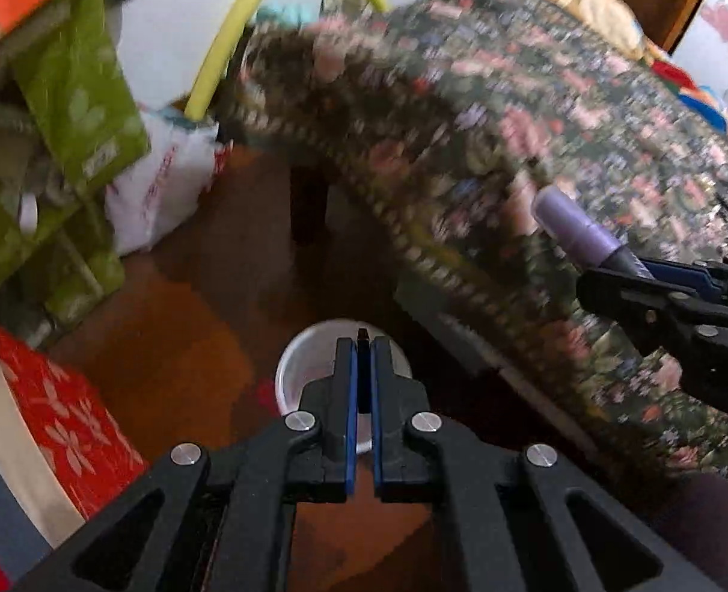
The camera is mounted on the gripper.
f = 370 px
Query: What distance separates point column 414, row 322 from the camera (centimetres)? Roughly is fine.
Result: 74 centimetres
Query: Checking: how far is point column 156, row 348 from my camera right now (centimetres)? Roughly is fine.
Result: 63 centimetres
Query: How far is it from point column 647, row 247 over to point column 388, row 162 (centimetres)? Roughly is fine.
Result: 29 centimetres
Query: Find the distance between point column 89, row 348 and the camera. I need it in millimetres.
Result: 594 millimetres
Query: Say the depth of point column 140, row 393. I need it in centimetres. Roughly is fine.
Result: 59 centimetres
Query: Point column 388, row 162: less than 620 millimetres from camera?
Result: yes
